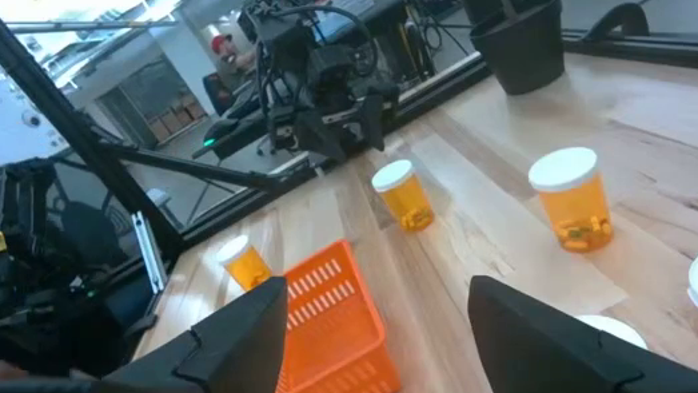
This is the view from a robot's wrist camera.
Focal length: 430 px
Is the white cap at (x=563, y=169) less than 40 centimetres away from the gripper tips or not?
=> yes
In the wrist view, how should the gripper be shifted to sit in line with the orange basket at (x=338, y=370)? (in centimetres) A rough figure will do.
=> left: 1 centimetre, then down: 13 centimetres
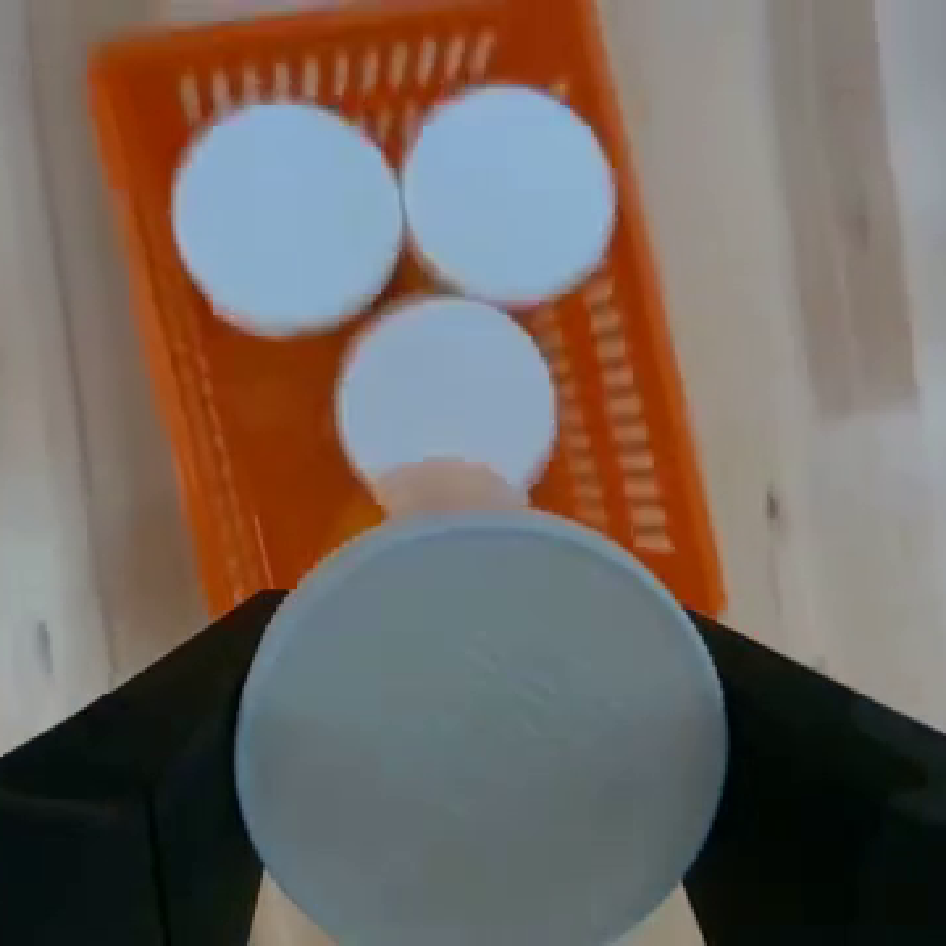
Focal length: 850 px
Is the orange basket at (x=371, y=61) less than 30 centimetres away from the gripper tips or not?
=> yes
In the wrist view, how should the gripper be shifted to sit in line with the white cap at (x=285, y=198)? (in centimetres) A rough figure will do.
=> left: 3 centimetres, then up: 5 centimetres
